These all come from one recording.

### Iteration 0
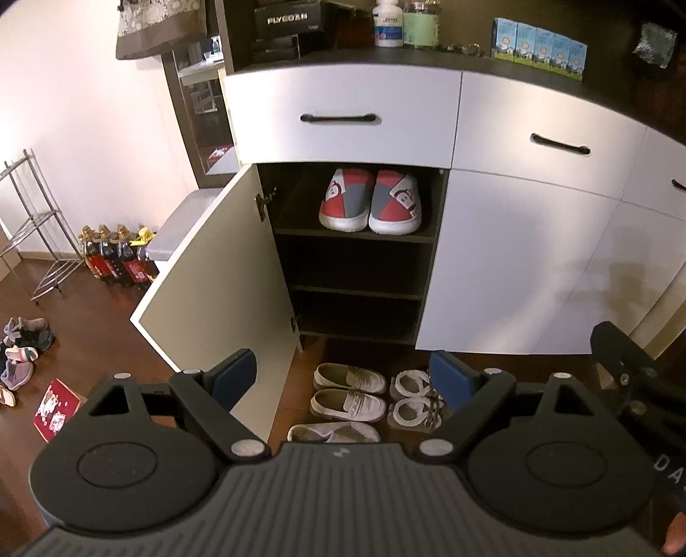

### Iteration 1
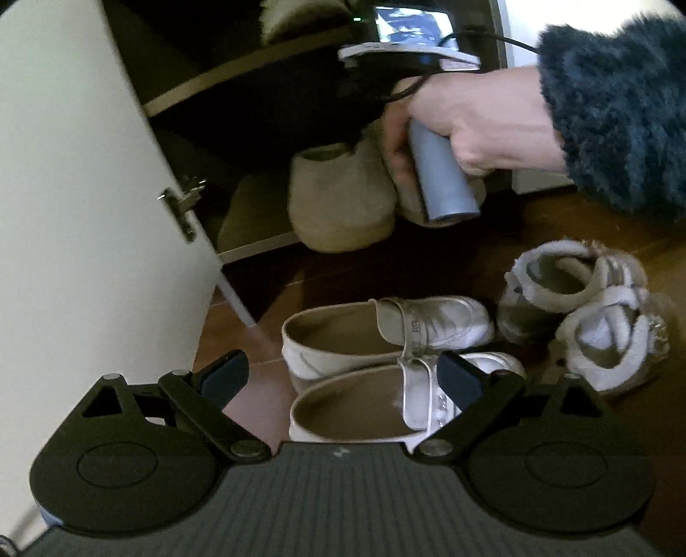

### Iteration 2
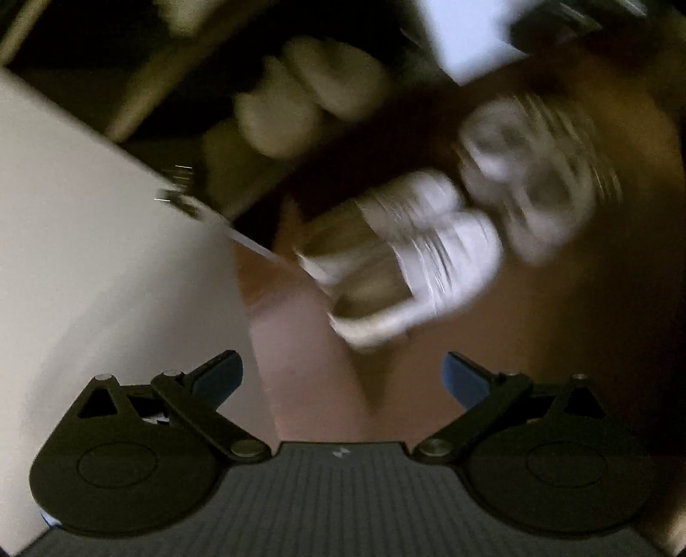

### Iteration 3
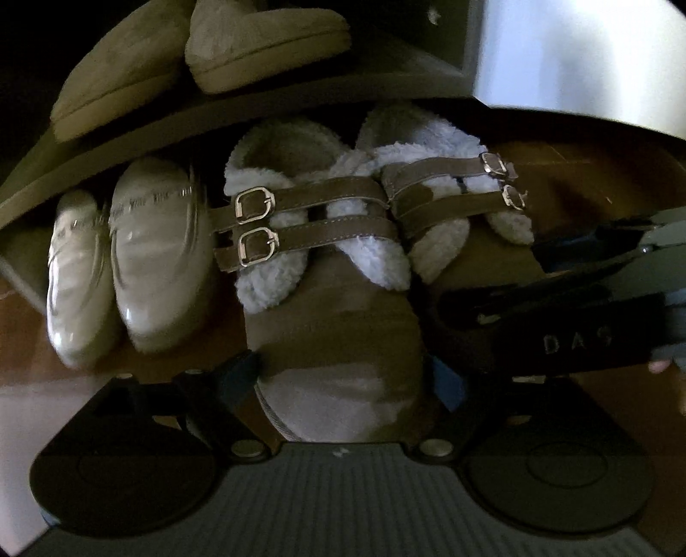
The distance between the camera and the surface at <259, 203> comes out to 6.5 inches.
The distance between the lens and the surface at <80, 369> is 7.8 inches.
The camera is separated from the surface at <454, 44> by 6.4 inches.
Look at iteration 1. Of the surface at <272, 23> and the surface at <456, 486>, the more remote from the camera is the surface at <272, 23>.
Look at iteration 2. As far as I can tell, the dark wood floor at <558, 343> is 12.5 inches from the camera.
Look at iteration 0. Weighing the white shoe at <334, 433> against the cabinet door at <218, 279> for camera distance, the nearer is the cabinet door.
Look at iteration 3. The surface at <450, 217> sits 6.8 inches from the camera.
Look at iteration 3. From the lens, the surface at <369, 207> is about 6.8 inches away.
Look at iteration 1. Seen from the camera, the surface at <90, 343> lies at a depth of 6.4 inches.
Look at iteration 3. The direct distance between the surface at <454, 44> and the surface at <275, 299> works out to 7.9 inches.
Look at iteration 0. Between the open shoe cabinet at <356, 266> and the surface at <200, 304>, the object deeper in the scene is the open shoe cabinet at <356, 266>.
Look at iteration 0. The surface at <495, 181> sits 20.0 inches from the camera.
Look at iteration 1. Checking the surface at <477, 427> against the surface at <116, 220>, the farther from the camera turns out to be the surface at <116, 220>.
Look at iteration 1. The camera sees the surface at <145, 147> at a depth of 10.0 inches.
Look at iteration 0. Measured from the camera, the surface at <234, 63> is 16.9 inches away.
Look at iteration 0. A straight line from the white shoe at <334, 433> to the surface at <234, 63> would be 37.0 inches long.
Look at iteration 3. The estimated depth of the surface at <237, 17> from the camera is 4.8 inches.
